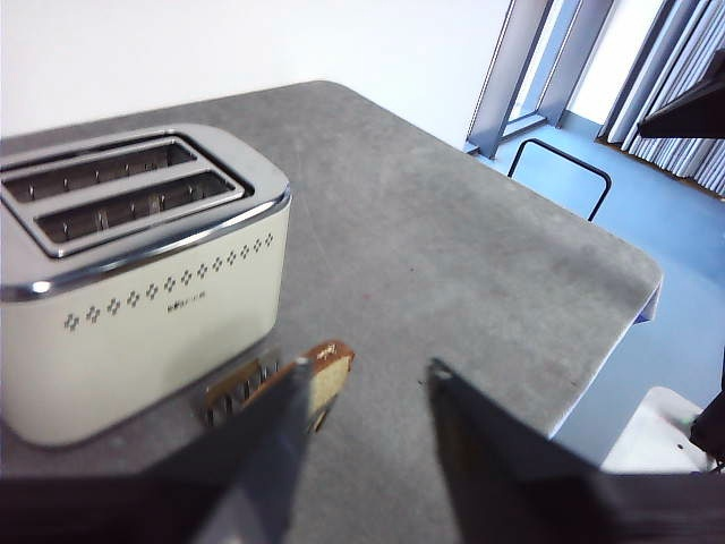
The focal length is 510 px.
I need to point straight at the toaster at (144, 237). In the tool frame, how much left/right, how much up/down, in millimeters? left 153mm; down 28mm
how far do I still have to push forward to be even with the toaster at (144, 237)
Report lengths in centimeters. about 22.0cm
